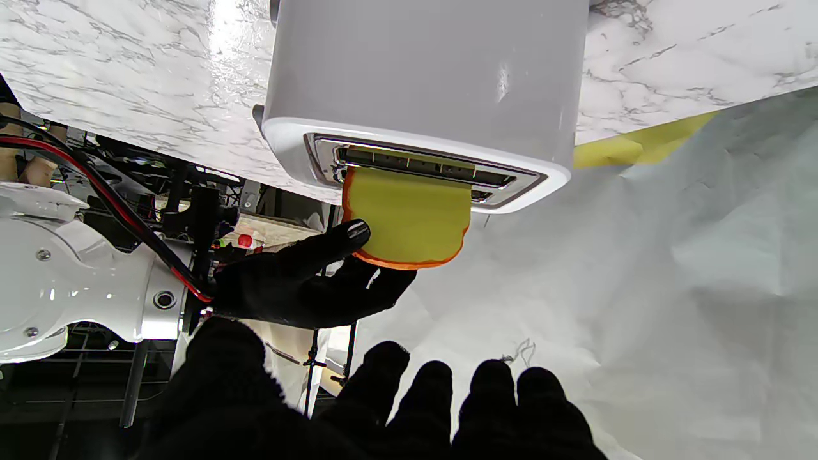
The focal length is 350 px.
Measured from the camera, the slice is 0.271 metres away.
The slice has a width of 0.096 metres.
